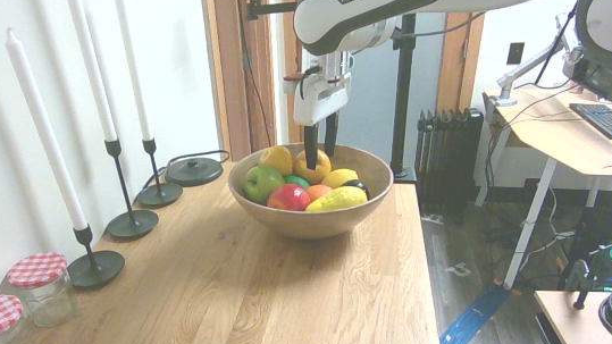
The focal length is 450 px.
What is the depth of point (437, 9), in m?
0.572
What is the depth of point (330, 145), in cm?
94.2
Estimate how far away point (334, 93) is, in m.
0.864
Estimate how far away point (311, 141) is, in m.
0.851
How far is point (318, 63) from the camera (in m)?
0.799
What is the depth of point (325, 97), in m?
0.829
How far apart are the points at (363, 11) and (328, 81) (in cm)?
21.8
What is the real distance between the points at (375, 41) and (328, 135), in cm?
24.7
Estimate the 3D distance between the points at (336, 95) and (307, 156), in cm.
13.1
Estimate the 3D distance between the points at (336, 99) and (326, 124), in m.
0.064
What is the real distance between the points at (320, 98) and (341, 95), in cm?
10.2
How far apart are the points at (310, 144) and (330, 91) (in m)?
0.108
